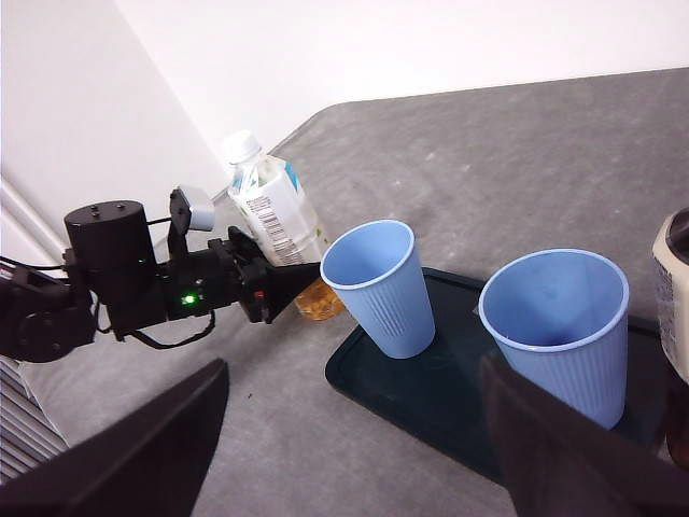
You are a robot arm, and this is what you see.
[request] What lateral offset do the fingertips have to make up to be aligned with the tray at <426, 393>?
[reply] Best guess: 5.8 centimetres to the right.
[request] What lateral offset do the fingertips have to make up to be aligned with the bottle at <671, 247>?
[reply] Best guess: 12.8 centimetres to the right.
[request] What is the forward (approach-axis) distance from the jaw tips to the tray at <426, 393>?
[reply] About 21.6 centimetres, forward only.
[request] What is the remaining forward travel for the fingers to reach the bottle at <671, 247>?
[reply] It's 8.2 centimetres.
